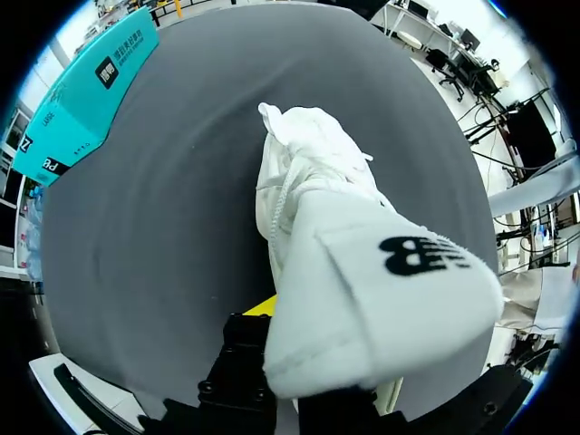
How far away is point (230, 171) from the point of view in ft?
0.605

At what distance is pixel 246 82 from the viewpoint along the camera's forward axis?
0.693ft

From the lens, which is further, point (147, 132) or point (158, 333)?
point (147, 132)

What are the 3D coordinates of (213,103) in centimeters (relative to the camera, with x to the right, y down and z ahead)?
(-9.7, -15.4, 20.1)

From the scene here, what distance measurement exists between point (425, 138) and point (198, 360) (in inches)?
16.40

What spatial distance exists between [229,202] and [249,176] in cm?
3.3

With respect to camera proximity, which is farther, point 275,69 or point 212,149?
point 275,69

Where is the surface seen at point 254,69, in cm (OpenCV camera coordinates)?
(-5.2, -23.2, 21.9)

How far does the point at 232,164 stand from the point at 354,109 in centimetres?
17.6

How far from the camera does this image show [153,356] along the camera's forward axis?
138 millimetres

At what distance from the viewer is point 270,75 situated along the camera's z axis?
21.7 cm

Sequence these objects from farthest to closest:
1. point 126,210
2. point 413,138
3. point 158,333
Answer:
1. point 413,138
2. point 126,210
3. point 158,333

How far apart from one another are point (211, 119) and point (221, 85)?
6.9 centimetres

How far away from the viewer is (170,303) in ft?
0.509

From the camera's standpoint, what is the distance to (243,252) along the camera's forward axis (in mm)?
171

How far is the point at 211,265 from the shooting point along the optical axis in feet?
0.546

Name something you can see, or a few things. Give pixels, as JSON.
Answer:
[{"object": "tongue", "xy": [381, 282]}]

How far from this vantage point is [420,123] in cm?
22.4
